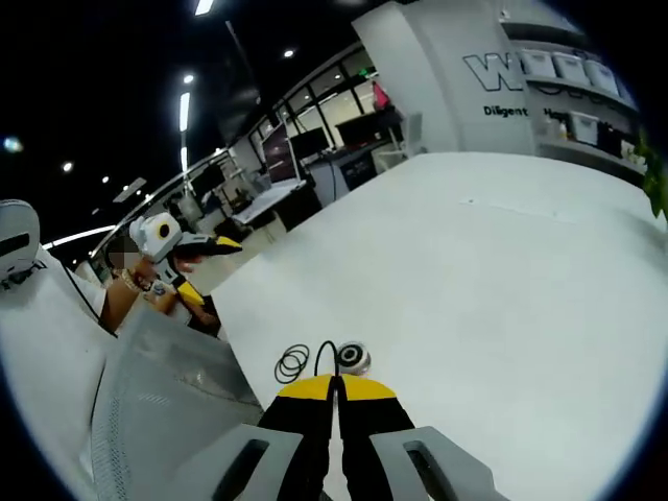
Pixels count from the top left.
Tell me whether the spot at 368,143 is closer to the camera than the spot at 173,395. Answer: No
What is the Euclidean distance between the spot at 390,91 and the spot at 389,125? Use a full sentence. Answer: Going straight from the spot at 390,91 to the spot at 389,125 covers 0.42 meters.
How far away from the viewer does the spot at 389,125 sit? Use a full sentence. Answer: The z-distance from the camera to the spot at 389,125 is 2.05 meters.
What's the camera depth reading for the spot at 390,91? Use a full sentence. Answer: The spot at 390,91 has a depth from the camera of 1.71 meters.
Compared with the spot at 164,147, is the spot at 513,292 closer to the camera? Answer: Yes
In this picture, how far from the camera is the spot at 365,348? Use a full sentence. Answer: The spot at 365,348 has a depth from the camera of 0.24 meters.
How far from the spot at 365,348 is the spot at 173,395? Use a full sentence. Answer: distance from the spot at 173,395 to the spot at 365,348 is roughly 0.26 meters
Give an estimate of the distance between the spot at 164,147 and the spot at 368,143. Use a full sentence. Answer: The Euclidean distance from the spot at 164,147 to the spot at 368,143 measures 3.82 meters.
